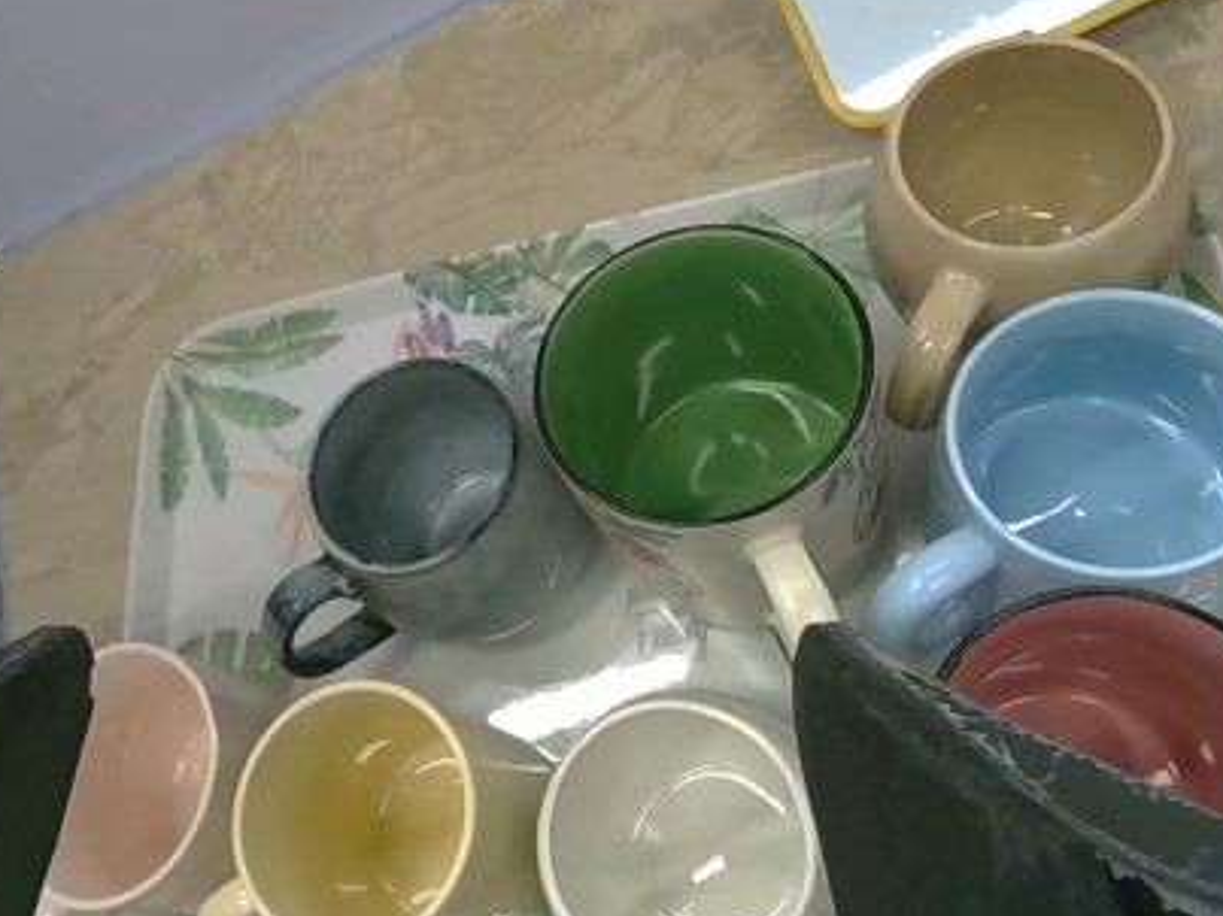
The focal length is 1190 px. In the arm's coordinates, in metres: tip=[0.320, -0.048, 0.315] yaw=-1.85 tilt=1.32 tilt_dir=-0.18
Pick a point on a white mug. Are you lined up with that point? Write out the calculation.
White mug: pixel (681, 865)
Going straight down, the gripper lands at: (772, 898)
Error right in the picture ≈ -0.031 m
Error up in the picture ≈ 0.012 m
Picture right, in the arm's axes = (cos(yaw), sin(yaw)) = (cos(-1.85), sin(-1.85)) = (-0.276, -0.961)
Picture up, in the arm's axes = (-sin(yaw), cos(yaw)) = (0.961, -0.276)
Move = error right * picture right + error up * picture up = -0.031 * (-0.276, -0.961) + 0.012 * (0.961, -0.276) = (0.020, 0.026) m
New position = tip + move = (0.320, -0.048) + (0.020, 0.026) = (0.340, -0.022) m
Length of the move = sqrt(0.020^2 + 0.026^2) = 0.033 m
Lined up (within 0.02 m)? 0.033 >= 0.02, so no
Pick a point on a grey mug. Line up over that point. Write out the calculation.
Grey mug: pixel (405, 511)
Going straight down, the gripper lands at: (772, 898)
Error right in the picture ≈ -0.121 m
Error up in the picture ≈ 0.144 m
Picture right, in the arm's axes = (cos(yaw), sin(yaw)) = (cos(-1.85), sin(-1.85)) = (-0.276, -0.961)
Picture up, in the arm's axes = (-sin(yaw), cos(yaw)) = (0.961, -0.276)
Move = error right * picture right + error up * picture up = -0.121 * (-0.276, -0.961) + 0.144 * (0.961, -0.276) = (0.172, 0.077) m
New position = tip + move = (0.320, -0.048) + (0.172, 0.077) = (0.492, 0.029) m
Length of the move = sqrt(0.172^2 + 0.077^2) = 0.188 m
Lined up to begin with (within 0.02 m)? 0.188 >= 0.02, so no
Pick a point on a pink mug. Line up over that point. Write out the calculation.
Pink mug: pixel (1133, 677)
Going straight down, the gripper lands at: (772, 898)
Error right in the picture ≈ 0.110 m
Error up in the picture ≈ 0.042 m
Picture right, in the arm's axes = (cos(yaw), sin(yaw)) = (cos(-1.85), sin(-1.85)) = (-0.276, -0.961)
Picture up, in the arm's axes = (-sin(yaw), cos(yaw)) = (0.961, -0.276)
Move = error right * picture right + error up * picture up = 0.110 * (-0.276, -0.961) + 0.042 * (0.961, -0.276) = (0.010, -0.117) m
New position = tip + move = (0.320, -0.048) + (0.010, -0.117) = (0.330, -0.165) m
Length of the move = sqrt(0.010^2 + (-0.117)^2) = 0.117 m
Lined up to begin with (within 0.02 m)? 0.117 >= 0.02, so no
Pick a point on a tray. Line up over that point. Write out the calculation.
Tray: pixel (241, 395)
Going straight down, the gripper lands at: (772, 898)
Error right in the picture ≈ -0.223 m
Error up in the picture ≈ 0.233 m
Picture right, in the arm's axes = (cos(yaw), sin(yaw)) = (cos(-1.85), sin(-1.85)) = (-0.276, -0.961)
Picture up, in the arm's axes = (-sin(yaw), cos(yaw)) = (0.961, -0.276)
Move = error right * picture right + error up * picture up = -0.223 * (-0.276, -0.961) + 0.233 * (0.961, -0.276) = (0.285, 0.150) m
New position = tip + move = (0.320, -0.048) + (0.285, 0.150) = (0.605, 0.102) m
Length of the move = sqrt(0.285^2 + 0.150^2) = 0.322 m
Lined up to begin with (within 0.02 m)? 0.322 >= 0.02, so no
